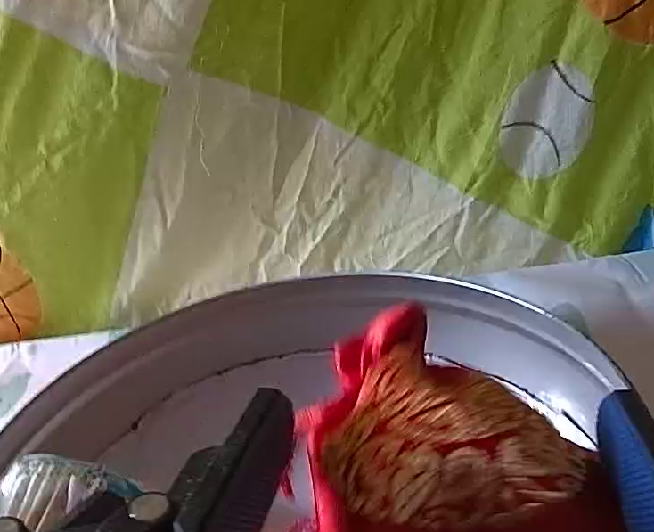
Input: The point at (139, 23) and the point at (571, 239): which one is nearer to the camera? Answer in a sentence.
Output: In the depth comparison of the point at (139, 23) and the point at (571, 239), the closer one is the point at (139, 23).
Input: Estimate how far from the lens the point at (482, 147) is. (in centimeters) Answer in a sentence.
Output: Along the camera's viewing axis, the point at (482, 147) is 31.3 centimeters out.
Input: Based on this photo, what's the distance between the point at (428, 10) and the point at (574, 102) in centimeters? Answer in a sentence.
Output: As the crow flies, the point at (428, 10) to the point at (574, 102) is 10.1 centimeters.
Input: Could you estimate how far the point at (428, 10) is from the camera in centimeters? Answer in a sentence.
Output: In camera coordinates, the point at (428, 10) has a depth of 28.3 centimeters.
Input: What's the front-to-back distance from the point at (574, 102) to the point at (53, 298), relative to the camera in centimeters? Answer in a sentence.
Output: The difference in camera distance, the point at (53, 298) minus the point at (574, 102), is 12.4 centimeters.
